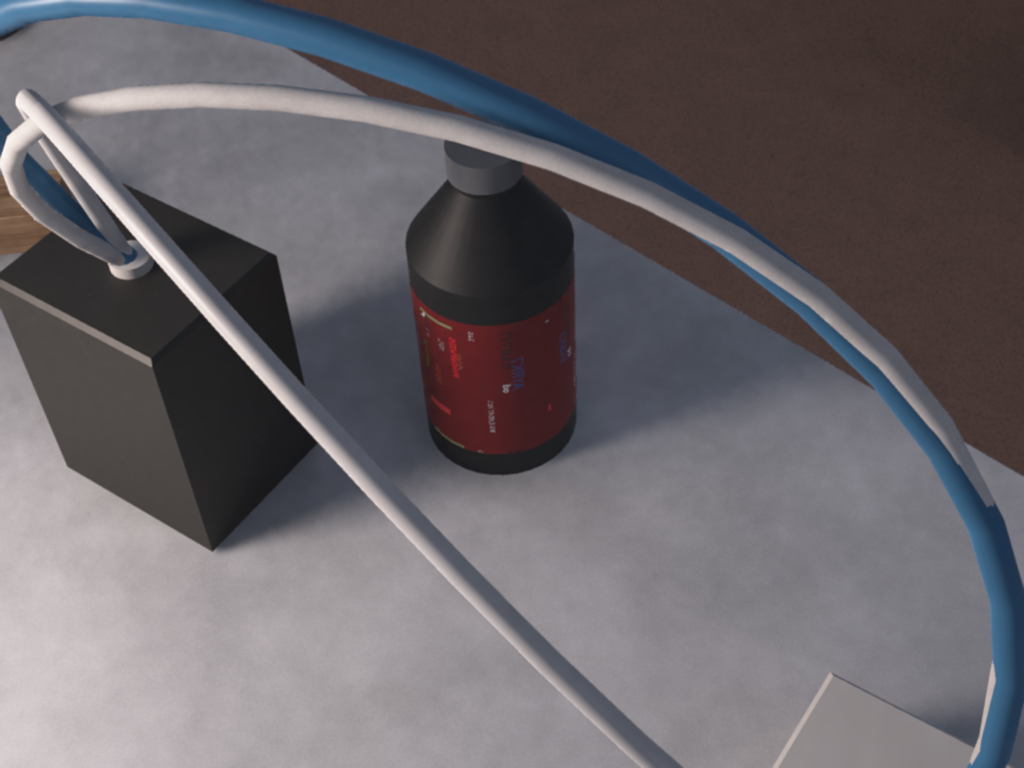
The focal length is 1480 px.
Prompt: What's the 3D distance the point at <573, 377> to the bottle near <494, 315>?
Response: 7.7cm

Prompt: What's the distance from my viewpoint to the bottle near <494, 315>?
Response: 58.8cm

Prompt: Using depth, how far is the point at <95, 454> from the point at <260, 482>?
Response: 7.2cm

Prompt: So how far away from us is the point at <95, 454> in this picture?
Response: 64.4cm

Prompt: Please report the distance between the lens and the point at <260, 482>.
Response: 65.0cm

